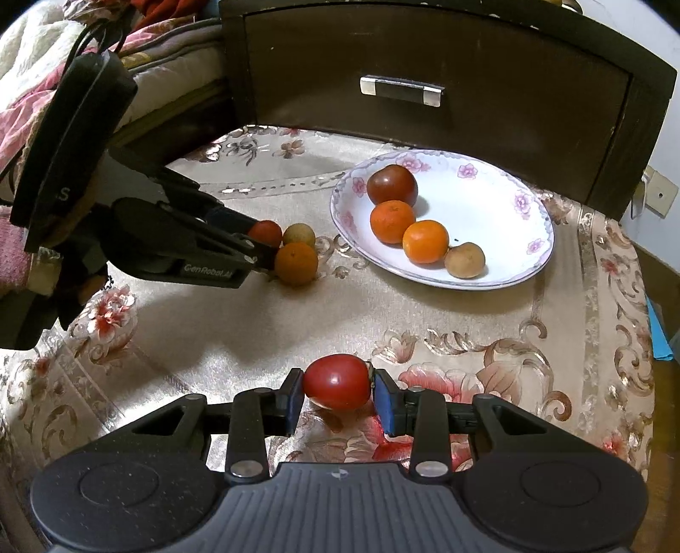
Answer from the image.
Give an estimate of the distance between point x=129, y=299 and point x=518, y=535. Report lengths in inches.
11.2 in
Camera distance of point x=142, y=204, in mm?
129 mm
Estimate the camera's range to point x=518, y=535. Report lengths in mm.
34 mm
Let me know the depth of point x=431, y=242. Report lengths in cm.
20.3 cm
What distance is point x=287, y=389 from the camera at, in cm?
10.8 cm
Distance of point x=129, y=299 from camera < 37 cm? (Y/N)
Y
